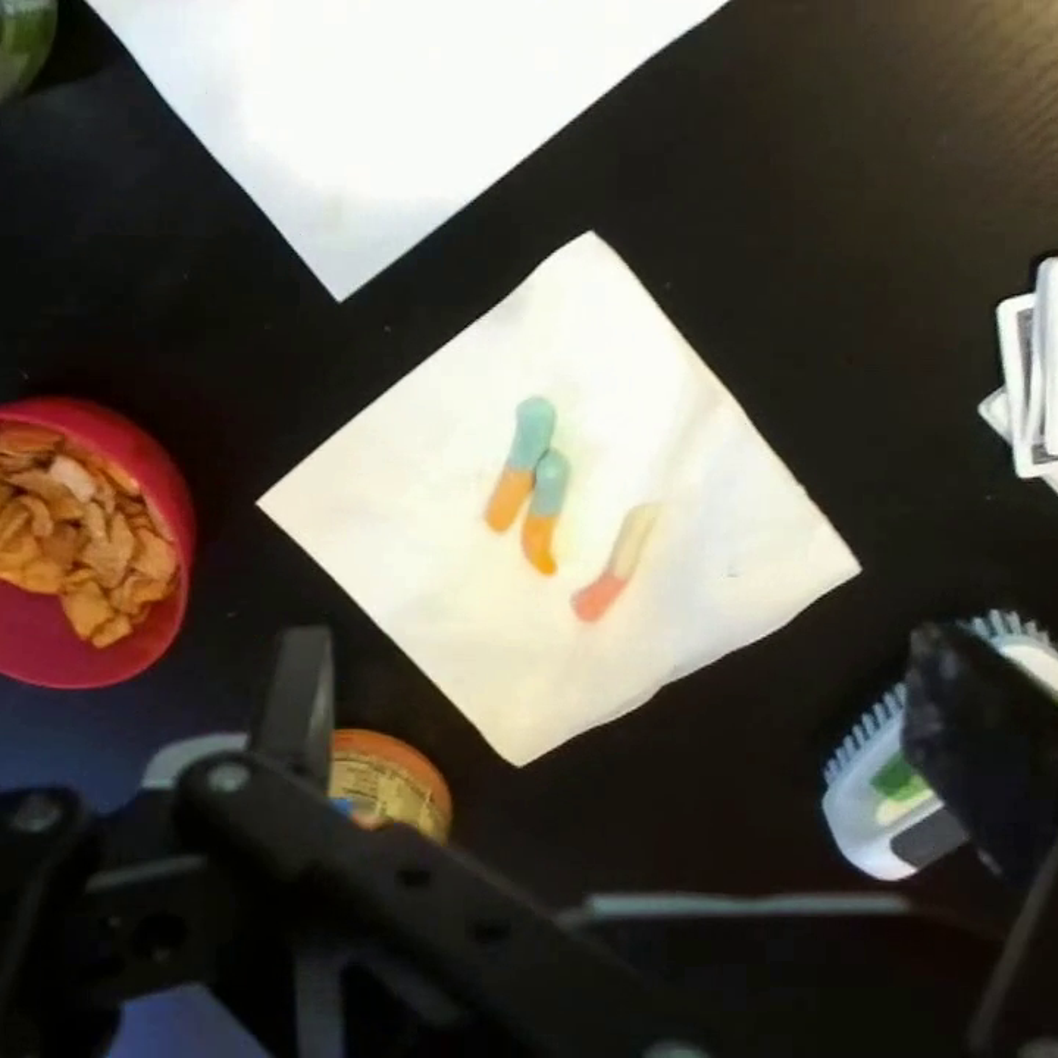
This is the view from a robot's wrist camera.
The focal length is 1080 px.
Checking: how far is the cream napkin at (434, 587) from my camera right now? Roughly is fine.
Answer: 0.44 meters.
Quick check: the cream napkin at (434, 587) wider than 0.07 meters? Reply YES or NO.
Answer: YES.
